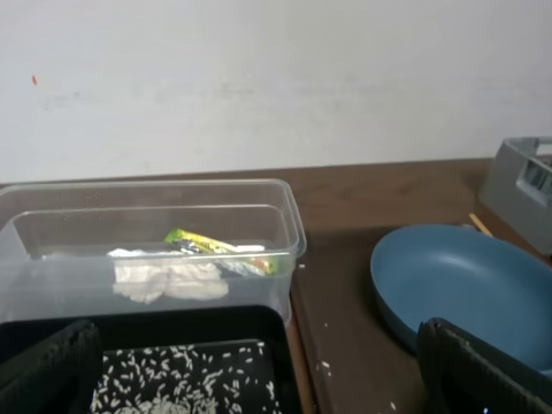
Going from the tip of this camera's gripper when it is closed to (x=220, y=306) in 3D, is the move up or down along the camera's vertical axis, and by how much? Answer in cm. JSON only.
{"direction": "down", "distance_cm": 5.9}

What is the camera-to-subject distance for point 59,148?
1.894 feet

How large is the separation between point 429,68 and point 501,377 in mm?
667

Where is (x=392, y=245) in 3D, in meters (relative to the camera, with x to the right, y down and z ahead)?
(0.135, 0.045, 0.443)

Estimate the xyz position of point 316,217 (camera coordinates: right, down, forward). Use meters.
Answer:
(0.059, 0.016, 0.558)

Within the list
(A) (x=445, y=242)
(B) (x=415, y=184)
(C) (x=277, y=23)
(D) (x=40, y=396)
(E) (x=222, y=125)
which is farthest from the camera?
(B) (x=415, y=184)

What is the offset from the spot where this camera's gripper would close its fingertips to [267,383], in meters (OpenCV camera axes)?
(-0.002, 0.122, 0.235)

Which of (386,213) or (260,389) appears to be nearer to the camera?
(260,389)

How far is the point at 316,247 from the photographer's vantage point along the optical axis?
1.608 feet

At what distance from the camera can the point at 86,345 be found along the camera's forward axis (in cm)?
9.2

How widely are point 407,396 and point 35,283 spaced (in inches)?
13.36

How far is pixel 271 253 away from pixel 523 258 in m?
0.301

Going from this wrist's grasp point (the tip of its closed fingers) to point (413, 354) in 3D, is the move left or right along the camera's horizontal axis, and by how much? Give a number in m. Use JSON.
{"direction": "right", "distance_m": 0.138}

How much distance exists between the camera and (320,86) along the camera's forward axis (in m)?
0.615

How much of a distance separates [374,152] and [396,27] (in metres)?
0.213

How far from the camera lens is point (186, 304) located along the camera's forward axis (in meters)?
0.348

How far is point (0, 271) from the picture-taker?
0.967ft

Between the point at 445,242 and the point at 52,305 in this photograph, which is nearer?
the point at 52,305

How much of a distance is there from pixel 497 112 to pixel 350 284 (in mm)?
502

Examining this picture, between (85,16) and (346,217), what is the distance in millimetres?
461

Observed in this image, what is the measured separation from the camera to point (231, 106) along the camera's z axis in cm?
60.2

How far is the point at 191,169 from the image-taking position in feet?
2.116

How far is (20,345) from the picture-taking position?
1.068ft

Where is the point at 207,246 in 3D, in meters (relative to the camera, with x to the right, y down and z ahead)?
(-0.078, 0.045, 0.420)

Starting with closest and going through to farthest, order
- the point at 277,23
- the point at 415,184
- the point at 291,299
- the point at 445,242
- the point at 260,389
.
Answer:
the point at 260,389
the point at 291,299
the point at 445,242
the point at 277,23
the point at 415,184

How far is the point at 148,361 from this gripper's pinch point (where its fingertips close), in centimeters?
28.8

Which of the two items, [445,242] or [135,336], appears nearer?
[135,336]
